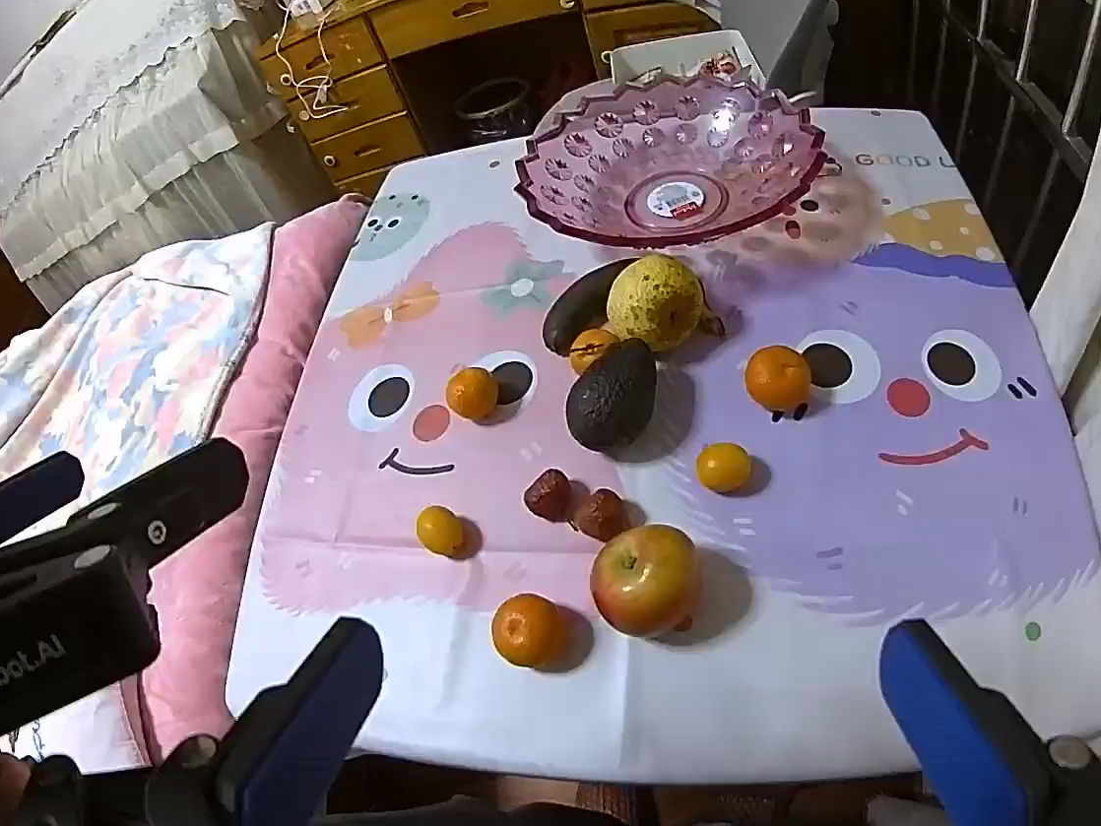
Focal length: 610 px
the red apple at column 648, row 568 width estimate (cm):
6.1
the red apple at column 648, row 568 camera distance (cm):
32.4
